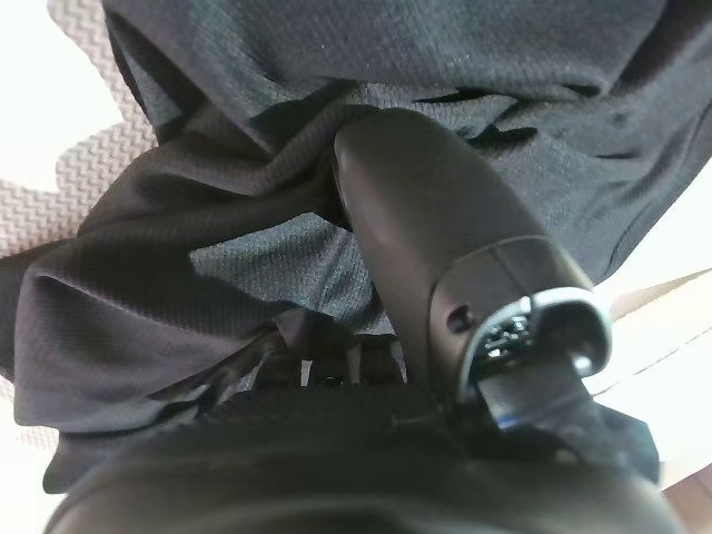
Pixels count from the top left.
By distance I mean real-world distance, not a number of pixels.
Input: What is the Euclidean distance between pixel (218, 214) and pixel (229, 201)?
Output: Pixel (218, 214) and pixel (229, 201) sit about 0.2 inches from each other.
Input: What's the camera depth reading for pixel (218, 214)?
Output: The camera is separated from pixel (218, 214) by 4.3 inches.
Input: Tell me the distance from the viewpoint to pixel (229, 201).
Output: The distance between the camera and pixel (229, 201) comes out to 4.3 inches.
